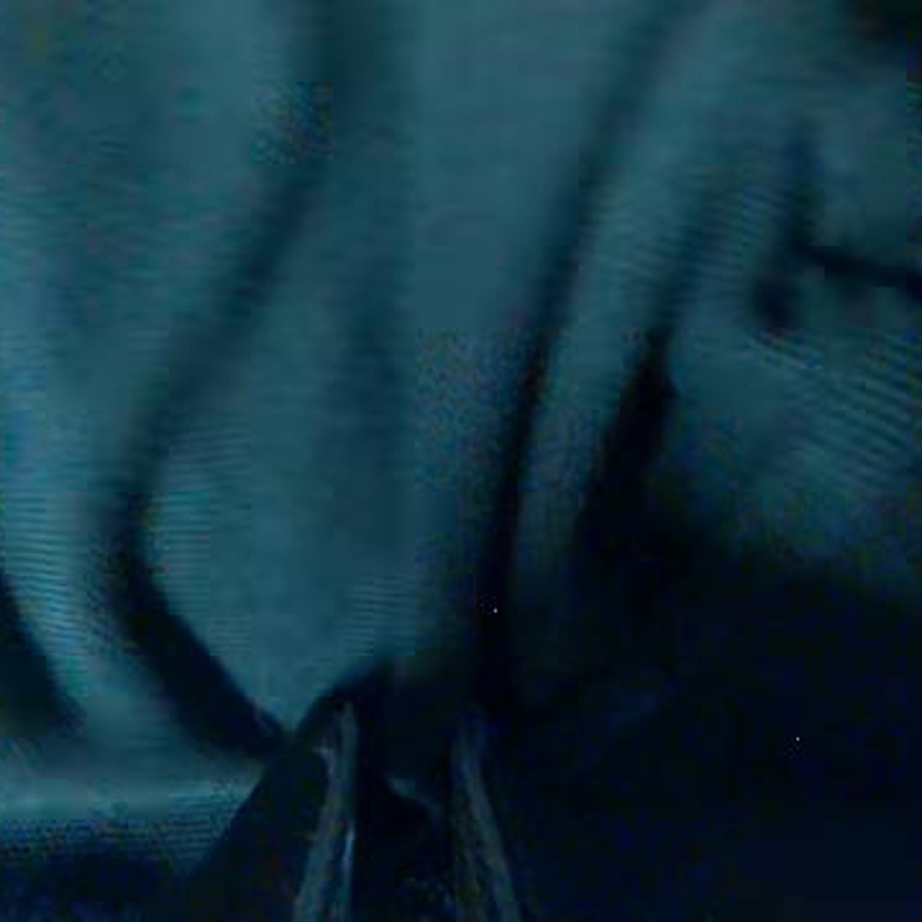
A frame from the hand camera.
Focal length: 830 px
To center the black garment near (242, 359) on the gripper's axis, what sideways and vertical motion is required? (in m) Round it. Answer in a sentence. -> The in-plane displacement from the gripper axis to the black garment near (242, 359) amounts to 0.02 m left and 0.04 m up.
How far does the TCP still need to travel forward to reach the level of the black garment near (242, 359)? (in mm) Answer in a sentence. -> The black garment near (242, 359) lies ahead of the gripper tips, along the gripper axis, by 28 mm.
